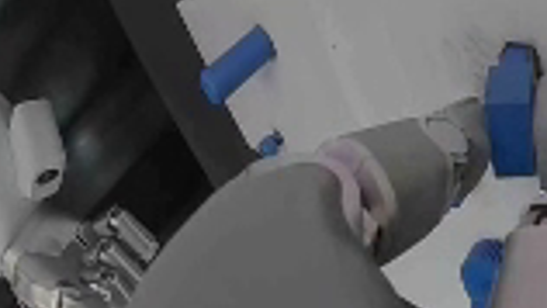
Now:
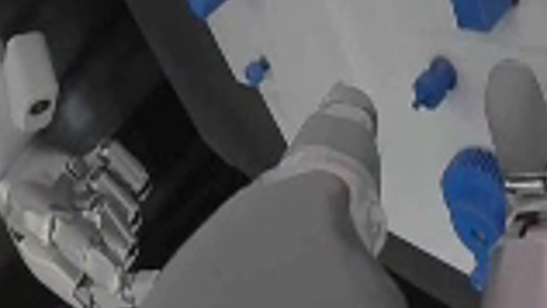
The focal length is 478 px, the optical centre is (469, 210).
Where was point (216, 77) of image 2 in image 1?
[228, 140]
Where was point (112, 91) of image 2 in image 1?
[122, 135]
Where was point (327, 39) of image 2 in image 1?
[345, 127]
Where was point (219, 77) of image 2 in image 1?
[232, 141]
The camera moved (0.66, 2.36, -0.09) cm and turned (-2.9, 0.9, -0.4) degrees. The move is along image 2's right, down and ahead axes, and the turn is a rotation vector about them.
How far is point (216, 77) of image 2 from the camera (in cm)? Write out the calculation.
Match in image 1: (228, 140)
Lens distortion: too large to triangulate
Estimated depth ~ 37.4 cm
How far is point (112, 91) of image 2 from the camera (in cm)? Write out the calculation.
Match in image 1: (122, 135)
Lens distortion: too large to triangulate
Estimated depth ~ 71.4 cm
